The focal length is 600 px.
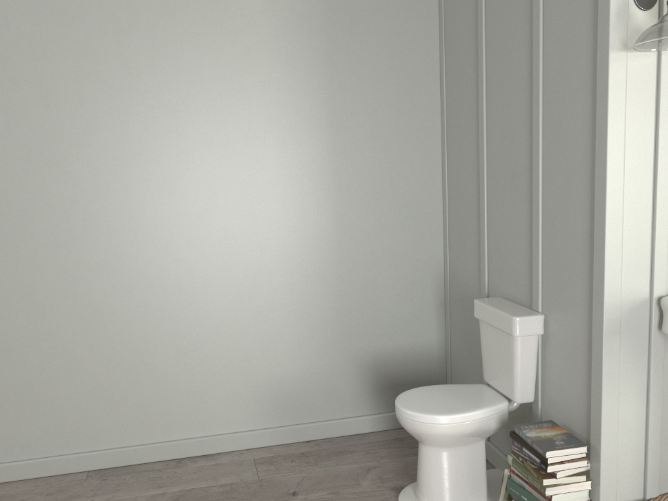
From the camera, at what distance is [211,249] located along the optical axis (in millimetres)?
2750

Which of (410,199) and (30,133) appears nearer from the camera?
(30,133)

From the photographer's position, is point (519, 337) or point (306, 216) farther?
point (306, 216)

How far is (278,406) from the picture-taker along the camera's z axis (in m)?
2.93

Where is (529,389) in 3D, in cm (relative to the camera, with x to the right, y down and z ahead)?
(72, 52, 227)

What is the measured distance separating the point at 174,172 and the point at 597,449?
78.0 inches

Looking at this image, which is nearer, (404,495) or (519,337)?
(519,337)

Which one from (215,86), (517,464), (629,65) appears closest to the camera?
(629,65)

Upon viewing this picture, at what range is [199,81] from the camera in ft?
8.67

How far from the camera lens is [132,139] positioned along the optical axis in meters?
2.60

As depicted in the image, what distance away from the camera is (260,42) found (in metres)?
2.69

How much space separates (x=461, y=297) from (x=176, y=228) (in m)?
1.38

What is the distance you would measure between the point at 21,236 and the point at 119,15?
1.05m

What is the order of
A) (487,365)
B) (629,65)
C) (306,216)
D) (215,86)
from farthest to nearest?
1. (306,216)
2. (215,86)
3. (487,365)
4. (629,65)

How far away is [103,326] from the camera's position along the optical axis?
2672 millimetres

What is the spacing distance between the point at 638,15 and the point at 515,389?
1.30m

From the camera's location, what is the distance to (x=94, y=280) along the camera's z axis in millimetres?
2638

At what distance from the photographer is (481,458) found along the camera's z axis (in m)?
2.36

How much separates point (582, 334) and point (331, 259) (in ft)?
4.02

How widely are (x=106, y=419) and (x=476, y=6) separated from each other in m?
2.47

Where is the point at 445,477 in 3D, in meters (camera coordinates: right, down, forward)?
(0.42, 0.87, 2.31)

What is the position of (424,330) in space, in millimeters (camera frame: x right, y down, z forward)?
(457, 408, 3062)

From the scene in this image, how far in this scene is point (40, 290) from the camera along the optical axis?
2.59m
